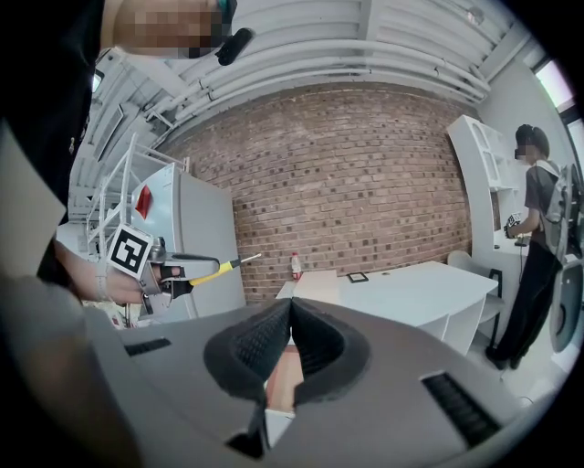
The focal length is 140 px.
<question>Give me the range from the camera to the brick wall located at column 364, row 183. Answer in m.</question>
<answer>0.939 metres</answer>
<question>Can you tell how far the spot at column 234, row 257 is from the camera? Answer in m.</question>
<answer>1.000 metres</answer>
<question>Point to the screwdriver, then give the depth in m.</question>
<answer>column 217, row 270, 0.251 metres</answer>
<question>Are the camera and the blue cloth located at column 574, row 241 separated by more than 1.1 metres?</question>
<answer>not found</answer>
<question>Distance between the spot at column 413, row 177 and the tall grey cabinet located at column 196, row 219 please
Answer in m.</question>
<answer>1.562 metres</answer>
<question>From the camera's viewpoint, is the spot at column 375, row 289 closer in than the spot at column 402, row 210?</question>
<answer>yes</answer>
